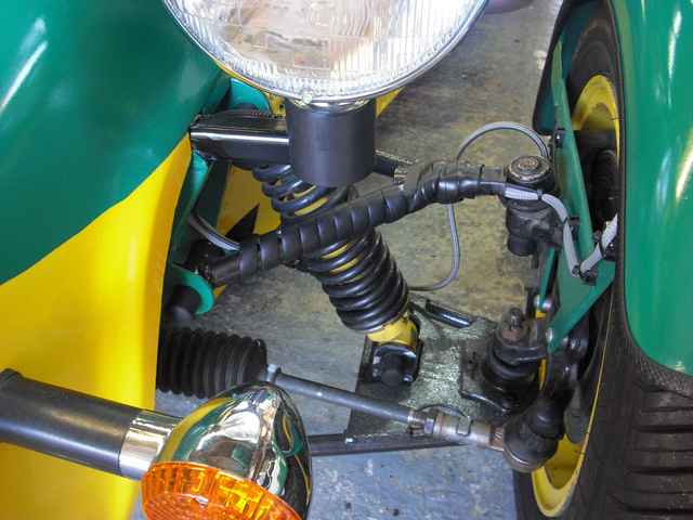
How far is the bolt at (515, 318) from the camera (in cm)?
72.0
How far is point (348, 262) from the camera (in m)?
0.617
